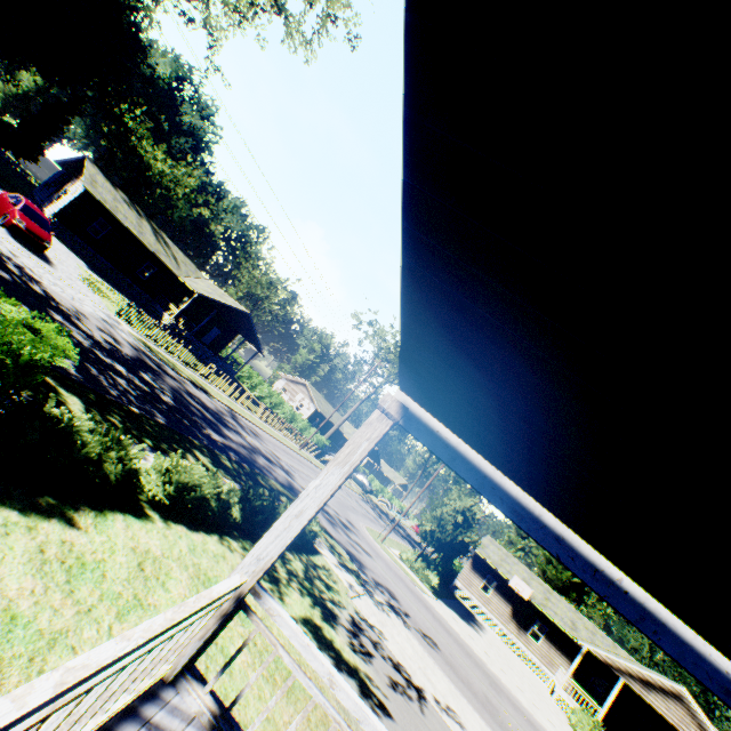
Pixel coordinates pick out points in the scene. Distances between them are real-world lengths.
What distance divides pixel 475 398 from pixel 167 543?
6.94 meters

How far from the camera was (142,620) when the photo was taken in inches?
196

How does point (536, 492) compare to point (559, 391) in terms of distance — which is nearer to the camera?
point (559, 391)

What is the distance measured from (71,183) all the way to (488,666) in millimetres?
46534

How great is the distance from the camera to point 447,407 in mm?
3293

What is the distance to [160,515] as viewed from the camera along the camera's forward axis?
7453mm

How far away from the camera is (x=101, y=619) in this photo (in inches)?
178

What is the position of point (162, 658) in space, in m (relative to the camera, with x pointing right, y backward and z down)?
(-1.72, -3.11, 2.49)

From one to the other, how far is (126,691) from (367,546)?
67.1 feet

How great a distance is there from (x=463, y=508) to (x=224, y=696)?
2420cm

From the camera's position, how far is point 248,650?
611 cm

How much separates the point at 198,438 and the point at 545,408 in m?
14.2

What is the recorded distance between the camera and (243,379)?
49656 mm

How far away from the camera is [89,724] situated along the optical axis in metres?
2.47

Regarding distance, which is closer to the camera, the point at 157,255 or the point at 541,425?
the point at 541,425

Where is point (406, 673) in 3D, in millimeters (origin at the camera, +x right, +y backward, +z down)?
(1151, -10375, 8738)

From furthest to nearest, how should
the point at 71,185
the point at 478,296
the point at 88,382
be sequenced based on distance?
the point at 71,185 > the point at 88,382 > the point at 478,296

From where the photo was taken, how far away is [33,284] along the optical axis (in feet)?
45.5

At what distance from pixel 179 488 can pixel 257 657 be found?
369 cm

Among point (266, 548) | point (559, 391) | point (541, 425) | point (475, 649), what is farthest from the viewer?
point (475, 649)

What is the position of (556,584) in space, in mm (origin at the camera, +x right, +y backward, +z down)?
(22181, -42375, 25359)

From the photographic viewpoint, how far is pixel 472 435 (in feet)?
11.3
